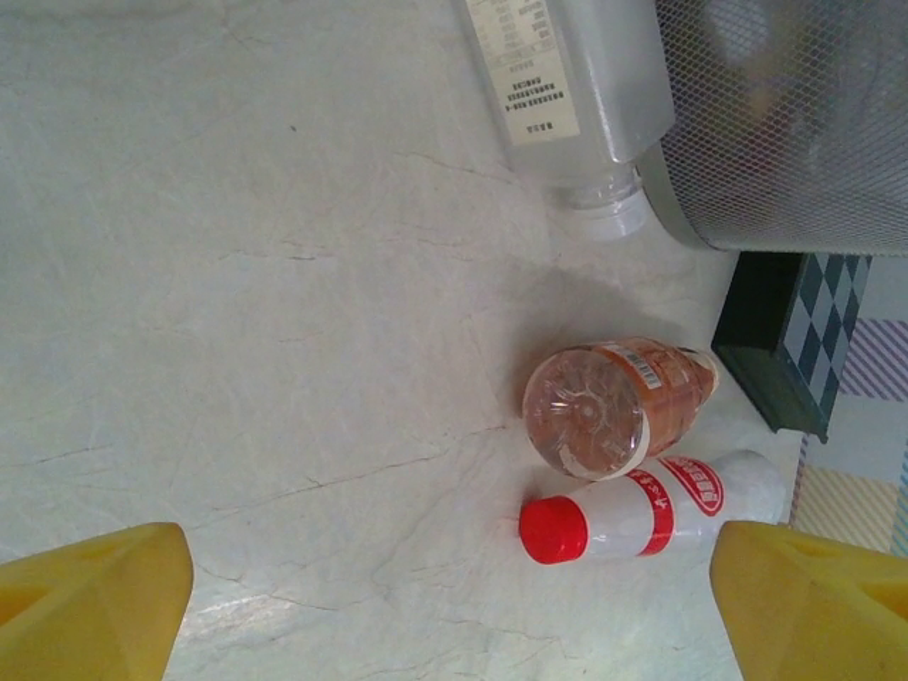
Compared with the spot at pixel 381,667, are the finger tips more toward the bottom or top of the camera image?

top

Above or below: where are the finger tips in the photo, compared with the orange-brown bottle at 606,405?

below

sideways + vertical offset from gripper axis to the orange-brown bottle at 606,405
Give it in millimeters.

65 millimeters right; 50 millimeters down

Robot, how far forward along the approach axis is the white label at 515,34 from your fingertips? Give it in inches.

6.2 inches

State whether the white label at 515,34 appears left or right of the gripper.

right

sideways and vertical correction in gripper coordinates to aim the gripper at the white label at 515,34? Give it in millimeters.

25 millimeters right; 84 millimeters up

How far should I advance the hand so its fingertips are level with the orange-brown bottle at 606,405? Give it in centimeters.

12.4 centimeters

